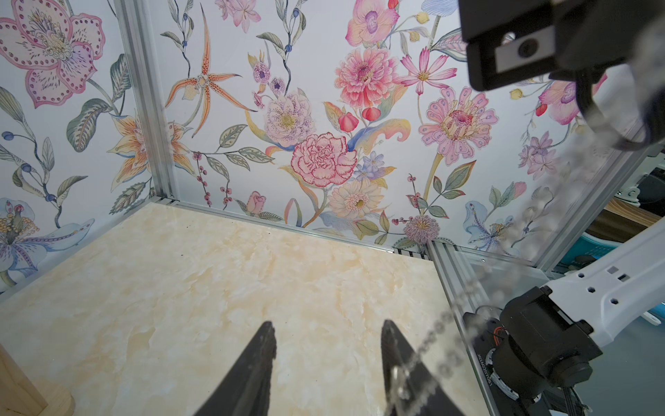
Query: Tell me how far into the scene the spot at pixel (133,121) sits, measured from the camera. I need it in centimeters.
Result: 53.0cm
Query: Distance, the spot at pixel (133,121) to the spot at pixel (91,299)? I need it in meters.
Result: 0.366m
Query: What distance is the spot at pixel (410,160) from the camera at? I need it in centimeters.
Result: 54.7cm
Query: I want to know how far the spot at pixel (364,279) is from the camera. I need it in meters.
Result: 0.481m
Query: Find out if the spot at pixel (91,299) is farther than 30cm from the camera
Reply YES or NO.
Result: YES
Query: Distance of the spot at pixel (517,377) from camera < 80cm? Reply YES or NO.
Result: YES
